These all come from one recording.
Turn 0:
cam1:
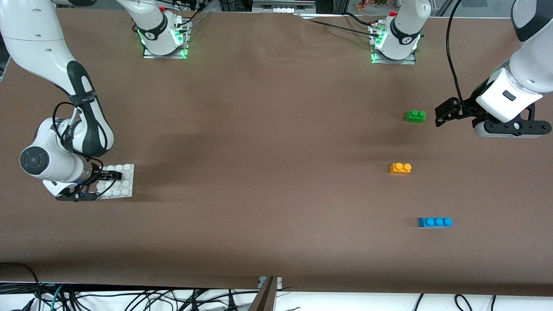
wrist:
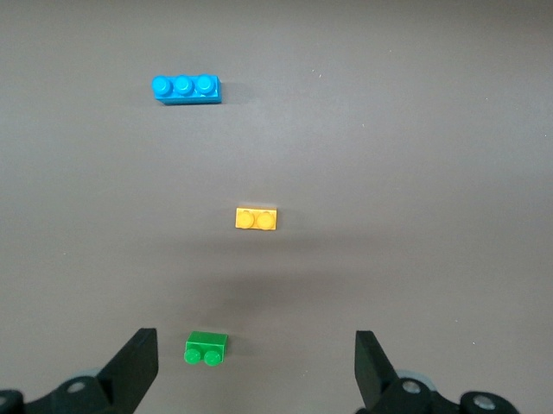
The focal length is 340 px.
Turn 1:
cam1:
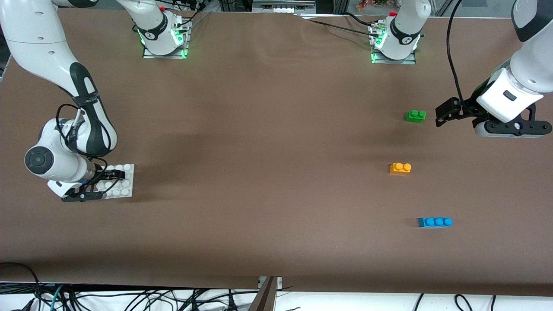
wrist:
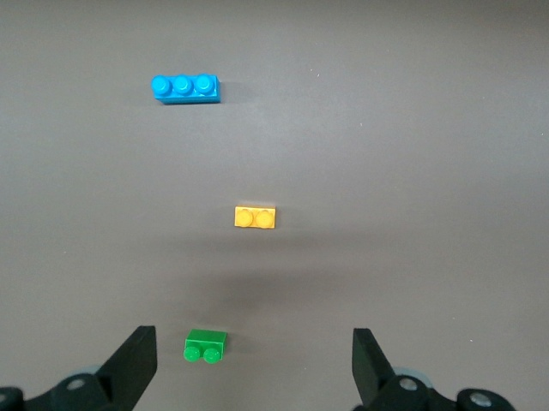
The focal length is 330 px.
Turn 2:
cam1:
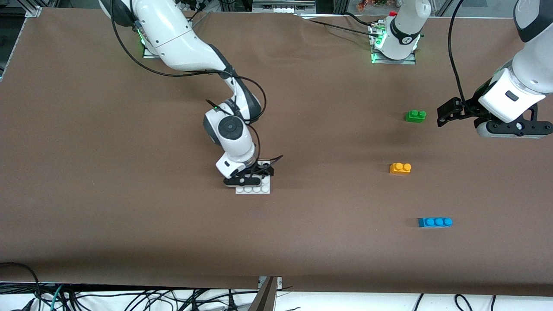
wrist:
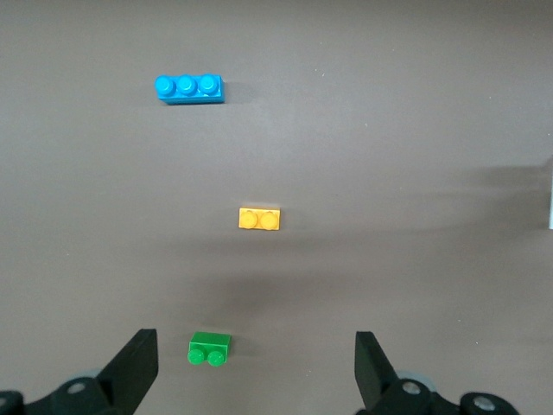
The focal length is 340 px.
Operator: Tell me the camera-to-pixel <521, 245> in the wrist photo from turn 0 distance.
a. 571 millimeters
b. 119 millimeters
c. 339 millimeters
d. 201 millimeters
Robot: a
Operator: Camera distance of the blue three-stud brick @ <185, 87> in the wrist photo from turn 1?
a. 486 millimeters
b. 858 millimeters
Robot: a
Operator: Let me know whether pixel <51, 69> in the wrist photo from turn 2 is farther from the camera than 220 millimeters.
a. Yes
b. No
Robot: a
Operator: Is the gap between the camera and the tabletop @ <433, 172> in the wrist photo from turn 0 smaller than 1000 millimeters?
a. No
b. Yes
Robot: b
